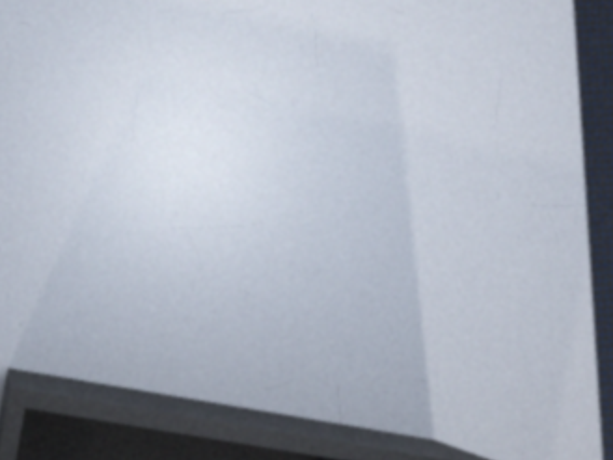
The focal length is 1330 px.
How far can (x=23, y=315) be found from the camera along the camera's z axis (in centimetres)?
87.0

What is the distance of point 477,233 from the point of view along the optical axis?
3.103 feet

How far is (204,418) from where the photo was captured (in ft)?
2.41

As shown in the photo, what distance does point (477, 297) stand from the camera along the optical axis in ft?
3.10

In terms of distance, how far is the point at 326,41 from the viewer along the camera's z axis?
0.93 m
